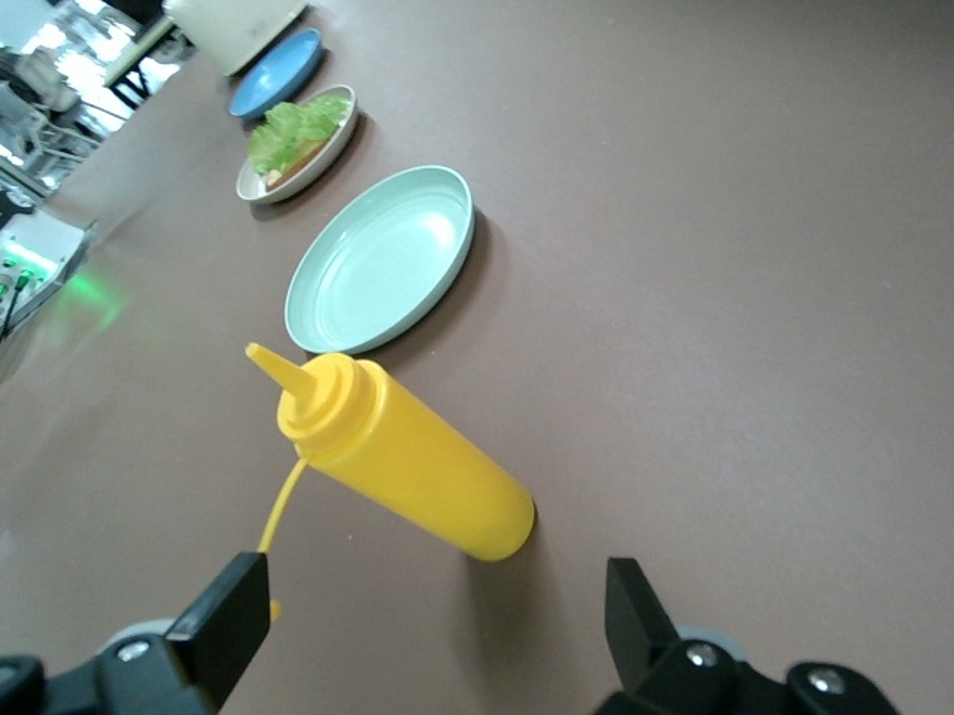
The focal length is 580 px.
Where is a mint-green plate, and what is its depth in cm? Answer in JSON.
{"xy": [385, 259], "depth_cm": 51.2}
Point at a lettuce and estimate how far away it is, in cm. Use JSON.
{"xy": [292, 127], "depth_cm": 71.6}
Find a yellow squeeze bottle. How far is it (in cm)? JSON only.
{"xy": [349, 417], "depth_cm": 20.6}
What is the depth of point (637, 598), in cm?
12.4
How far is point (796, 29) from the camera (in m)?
0.404
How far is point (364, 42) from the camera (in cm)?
87.6
